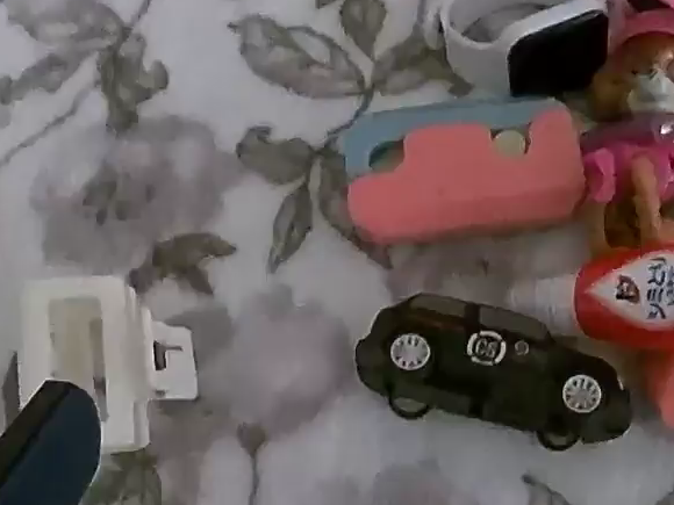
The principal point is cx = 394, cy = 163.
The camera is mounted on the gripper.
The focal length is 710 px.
quick one: x, y, z of the glossy black toy car from the camera in cm? axes x right, y down, z forward. [0.8, 4.2, 17.4]
In the camera's frame, with x right, y down, z forward, what is the (x, y, z) position of the white clip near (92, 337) in cm? [-8.9, 4.5, 19.2]
